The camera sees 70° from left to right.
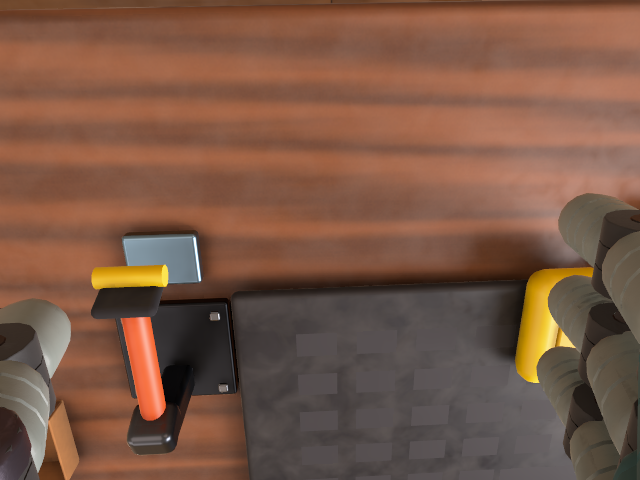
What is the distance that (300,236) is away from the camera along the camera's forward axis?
51.1 centimetres

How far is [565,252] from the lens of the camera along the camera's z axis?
53.3cm

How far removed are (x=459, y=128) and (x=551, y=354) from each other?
31.6 centimetres

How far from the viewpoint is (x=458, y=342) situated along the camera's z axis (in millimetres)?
538

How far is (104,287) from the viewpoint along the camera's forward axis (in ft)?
1.312

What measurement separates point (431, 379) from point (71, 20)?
539 millimetres

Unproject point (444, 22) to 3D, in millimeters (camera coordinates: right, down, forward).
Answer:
(119, -209, 439)

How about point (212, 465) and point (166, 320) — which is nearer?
point (166, 320)

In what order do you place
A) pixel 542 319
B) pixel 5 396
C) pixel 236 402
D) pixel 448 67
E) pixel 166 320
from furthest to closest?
pixel 236 402 → pixel 166 320 → pixel 542 319 → pixel 448 67 → pixel 5 396

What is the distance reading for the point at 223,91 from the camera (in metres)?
0.452

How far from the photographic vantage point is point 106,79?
44.3cm

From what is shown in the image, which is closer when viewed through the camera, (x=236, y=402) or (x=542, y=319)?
(x=542, y=319)

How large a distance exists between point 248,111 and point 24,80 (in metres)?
0.215

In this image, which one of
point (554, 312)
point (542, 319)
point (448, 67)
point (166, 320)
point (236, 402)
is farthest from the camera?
point (236, 402)

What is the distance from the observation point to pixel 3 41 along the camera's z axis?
1.403ft

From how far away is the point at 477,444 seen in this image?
23.46 inches

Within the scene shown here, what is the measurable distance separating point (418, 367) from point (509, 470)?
0.219 m

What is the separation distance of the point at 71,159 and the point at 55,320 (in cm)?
33.8

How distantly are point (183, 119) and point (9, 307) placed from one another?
312mm

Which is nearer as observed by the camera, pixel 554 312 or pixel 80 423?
pixel 554 312

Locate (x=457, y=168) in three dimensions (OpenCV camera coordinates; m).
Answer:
(0.148, -0.077, 0.491)

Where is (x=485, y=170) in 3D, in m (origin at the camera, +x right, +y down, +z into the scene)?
(0.178, -0.075, 0.493)

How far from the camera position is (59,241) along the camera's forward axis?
50.0 centimetres
